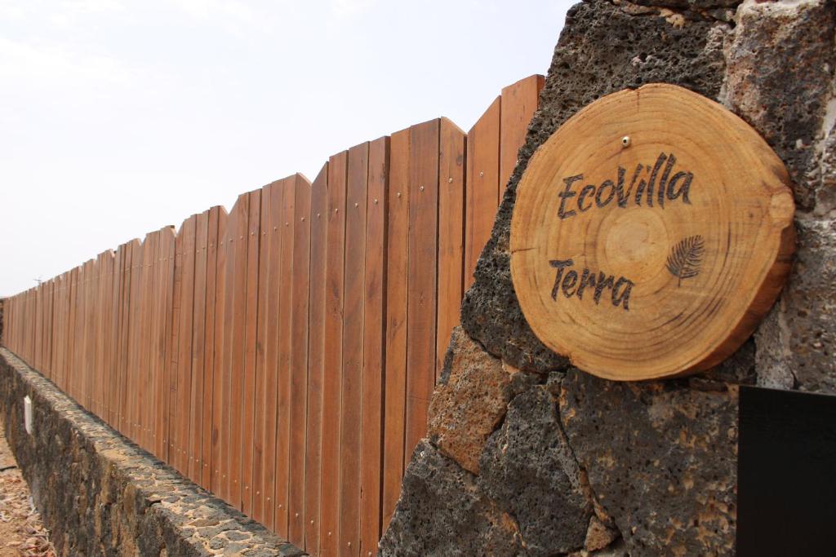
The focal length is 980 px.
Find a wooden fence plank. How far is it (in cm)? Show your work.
Position in the image: (396, 323)
Endpoints: (383, 527), (399, 133)
Size in the image = sqrt((399 - 383)^2 + (527 - 133)^2) = 394 px
Actual size ≈ 135.0 cm
Distance = focal length * actual size / size in the image = 980 * 135.0 / 394 = 335.8 cm
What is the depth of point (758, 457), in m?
1.839
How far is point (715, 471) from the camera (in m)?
1.937
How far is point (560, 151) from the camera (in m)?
2.230
